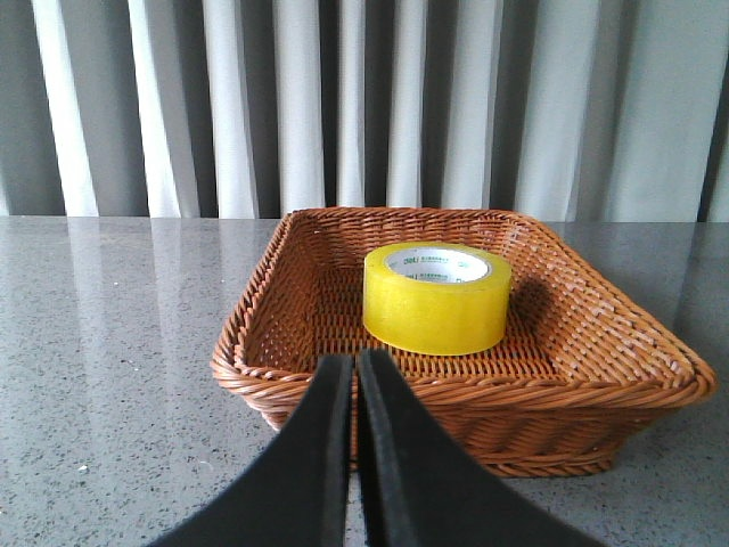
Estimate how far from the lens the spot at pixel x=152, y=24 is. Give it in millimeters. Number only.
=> 689
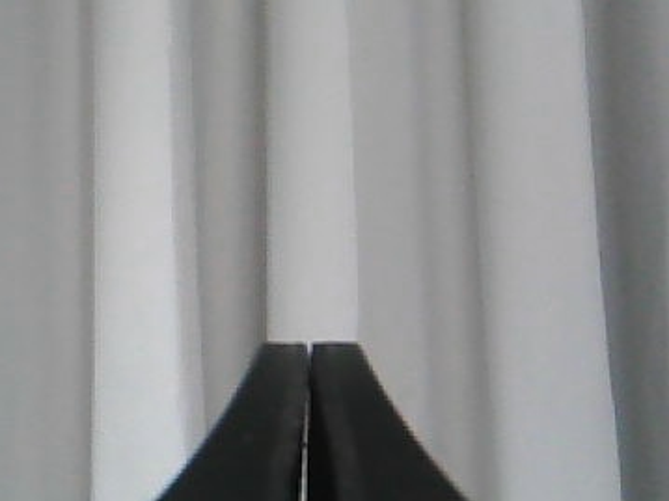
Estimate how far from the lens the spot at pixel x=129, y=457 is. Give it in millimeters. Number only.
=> 684
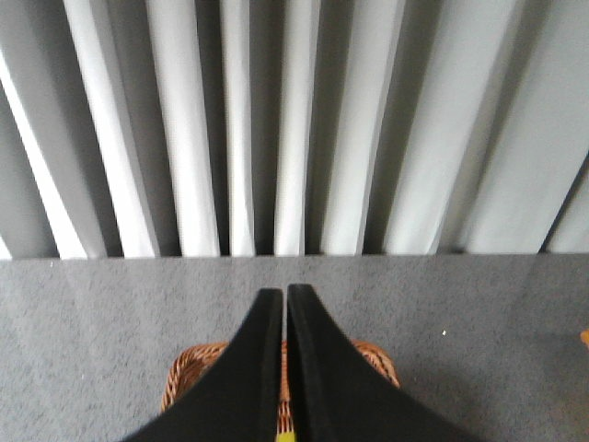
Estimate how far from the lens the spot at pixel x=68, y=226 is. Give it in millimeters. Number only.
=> 659
